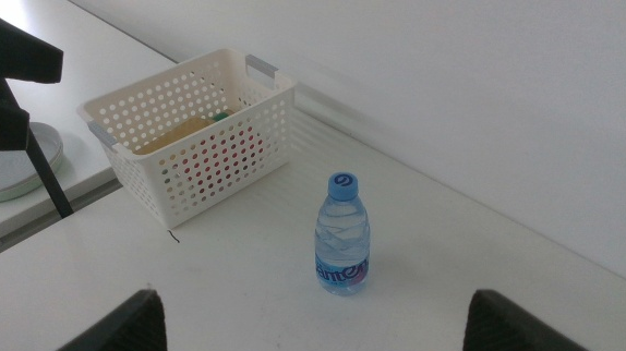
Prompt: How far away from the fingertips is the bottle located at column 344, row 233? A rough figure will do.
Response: 16 in

